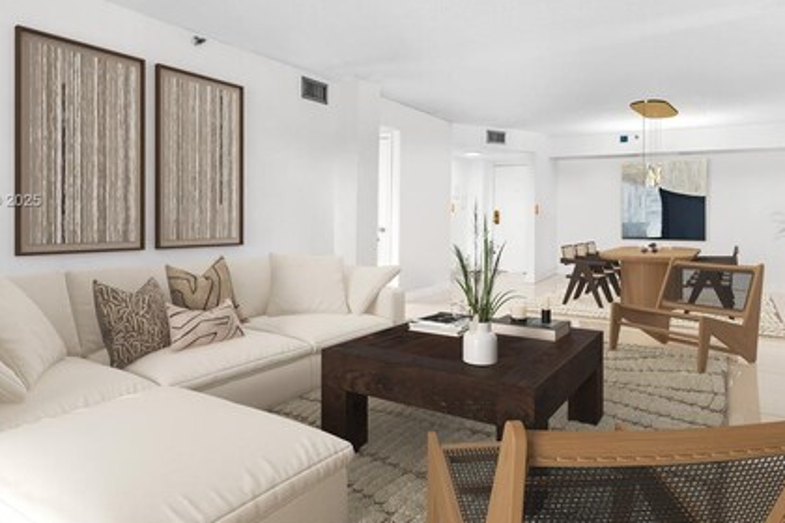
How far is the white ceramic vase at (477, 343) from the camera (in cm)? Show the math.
Edges: (477, 320), (477, 366)
Physical size ≈ 20.3 cm
Apparent size = 366 - 320 = 46 px
Focal length ≈ 590 px
Distance from the camera = focal length × physical size / apparent size = 590 × 20.3 / 46 = 260.4 cm
